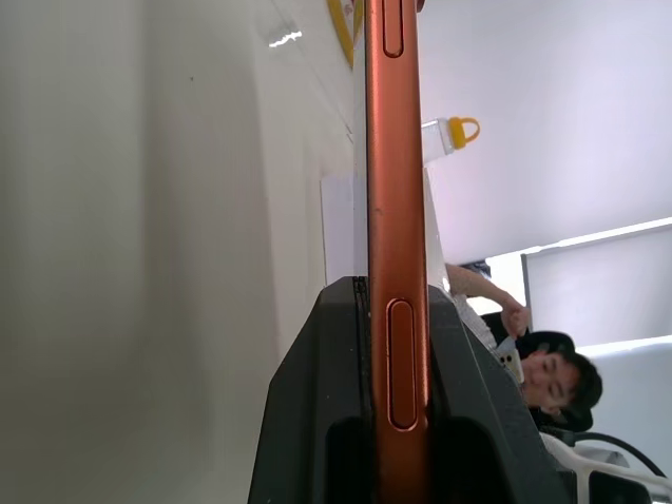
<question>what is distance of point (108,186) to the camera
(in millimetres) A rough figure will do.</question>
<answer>The distance from the camera to point (108,186) is 101 millimetres.</answer>
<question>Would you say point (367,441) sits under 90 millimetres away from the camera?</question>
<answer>Yes.</answer>
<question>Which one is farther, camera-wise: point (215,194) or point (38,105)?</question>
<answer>Of point (215,194) and point (38,105), the one sitting further away is point (215,194).</answer>
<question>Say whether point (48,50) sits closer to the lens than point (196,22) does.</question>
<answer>Yes.</answer>
